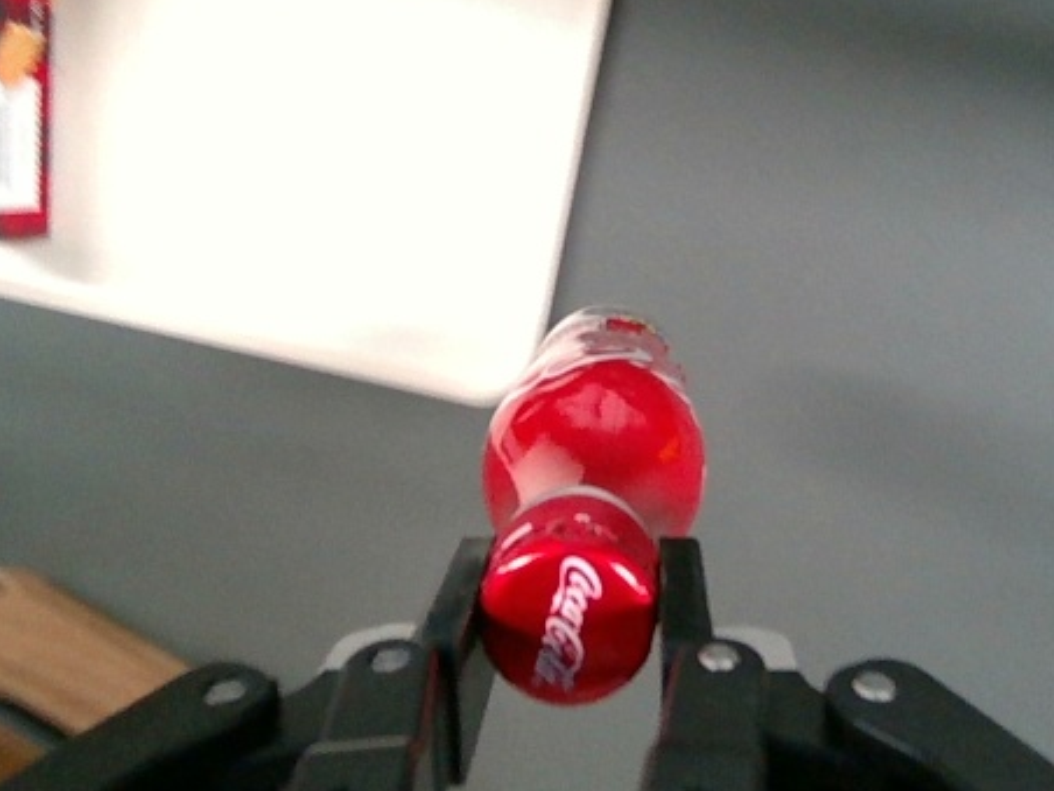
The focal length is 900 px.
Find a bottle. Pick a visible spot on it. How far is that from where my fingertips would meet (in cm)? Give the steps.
Where the fingertips would meet: pixel (565, 588), depth ≈ 15.5 cm
Bottle: pixel (593, 463), depth ≈ 17.0 cm
Ahead = object depth - fingertip depth = 17.0 - 15.5 = 1.5 cm
Right of the fingertips ≈ 0.4 cm
Down from the fingertips ≈ -1.8 cm
Straight-line distance = √(ahead² + right² + down²) = √(1.5² + 0.4² + (-1.8)²) = 2.4 cm
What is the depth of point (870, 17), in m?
0.482
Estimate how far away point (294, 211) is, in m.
0.511
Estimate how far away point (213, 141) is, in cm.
50.9
